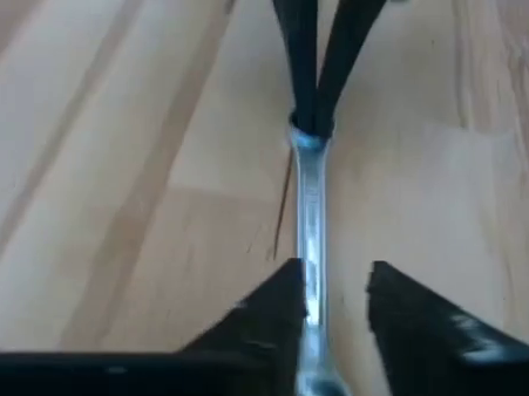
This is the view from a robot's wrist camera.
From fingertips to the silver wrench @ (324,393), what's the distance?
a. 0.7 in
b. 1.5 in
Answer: b. 1.5 in
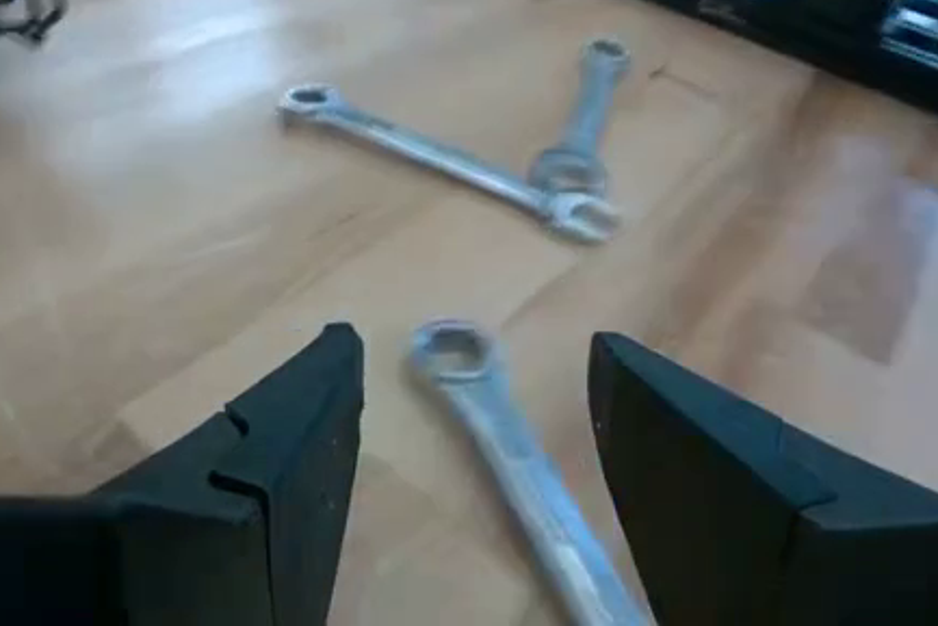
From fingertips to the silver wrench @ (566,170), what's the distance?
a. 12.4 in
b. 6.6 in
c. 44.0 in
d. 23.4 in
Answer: b. 6.6 in
